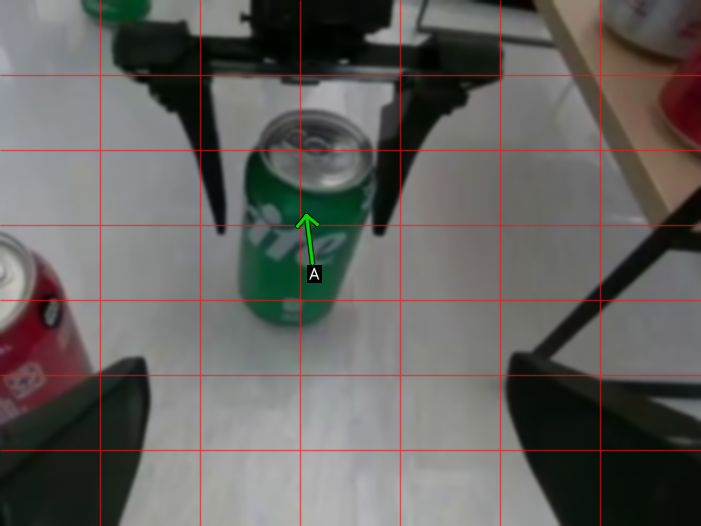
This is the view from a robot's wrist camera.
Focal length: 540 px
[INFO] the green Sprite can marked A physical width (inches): 2.4
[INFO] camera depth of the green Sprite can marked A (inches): 10.0
